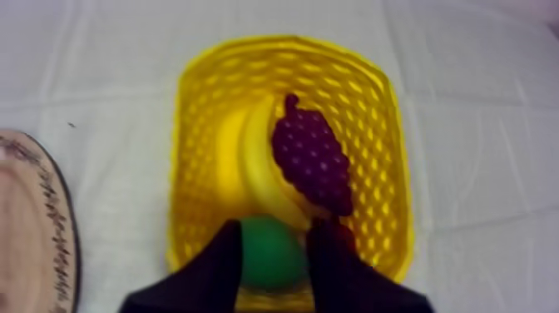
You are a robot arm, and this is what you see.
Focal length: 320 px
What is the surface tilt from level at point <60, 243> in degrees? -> 7°
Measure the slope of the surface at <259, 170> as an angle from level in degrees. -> 3°
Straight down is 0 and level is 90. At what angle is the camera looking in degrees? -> 18°
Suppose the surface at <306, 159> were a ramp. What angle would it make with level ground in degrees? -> 23°
